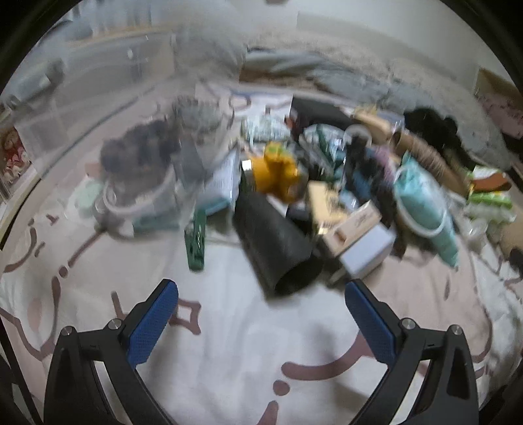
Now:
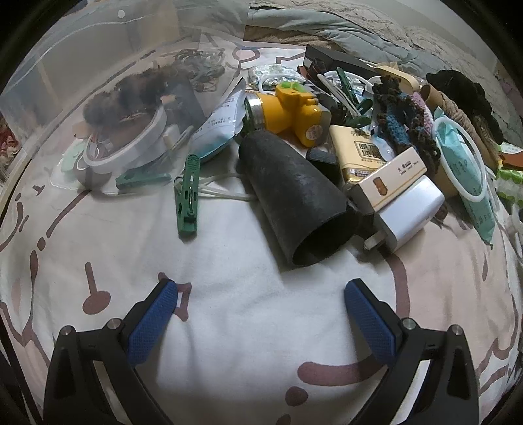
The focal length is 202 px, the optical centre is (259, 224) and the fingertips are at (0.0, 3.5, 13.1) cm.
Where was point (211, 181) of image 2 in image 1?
[213, 230]
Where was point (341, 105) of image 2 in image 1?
[317, 165]
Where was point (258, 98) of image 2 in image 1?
[250, 160]
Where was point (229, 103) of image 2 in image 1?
[226, 166]
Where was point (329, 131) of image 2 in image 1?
[306, 188]
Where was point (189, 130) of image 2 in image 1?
[193, 185]
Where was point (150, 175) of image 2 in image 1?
[163, 223]
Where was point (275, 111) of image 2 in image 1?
[263, 173]
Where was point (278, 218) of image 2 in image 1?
[264, 260]
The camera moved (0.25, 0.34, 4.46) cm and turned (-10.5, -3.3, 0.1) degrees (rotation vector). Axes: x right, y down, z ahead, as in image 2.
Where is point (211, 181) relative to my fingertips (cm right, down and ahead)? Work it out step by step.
In image 1: (213, 230)
Lens distortion: small
With the camera's turn undone = (213, 230) rotated by (10.5, 3.3, -0.1) degrees = (225, 193)
Parallax in x = 225 - 211 = 14 px
Pixels from centre = 225 - 259 = -34 px
Depth = (focal length * move right - pixels from centre * move ahead) / parallax = (202 * 0.25 - (-34) * 4.46) / 14 = (50.5 - (-151.64)) / 14 = 202.14 / 14 = 14.4 cm
Right of the camera ≈ -3.6 cm
Down from the camera ≈ -3.1 cm
Offset = (right, down, depth) - fingertips = (-3.6, -3.1, 14.4) - (0.0, 3.5, 13.1) = (-3.6, -6.6, 1.3) cm
Between the fingers? no
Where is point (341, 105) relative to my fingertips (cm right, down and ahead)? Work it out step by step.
In image 1: (317, 165)
Lens distortion: too large to triangulate
Estimated depth ≈ 14.6 cm
Right of the camera ≈ 7.3 cm
Down from the camera ≈ -10.6 cm
Offset = (right, down, depth) - fingertips = (7.3, -10.6, 14.6) - (0.0, 3.5, 13.1) = (7.3, -14.1, 1.5) cm
Between the fingers? no
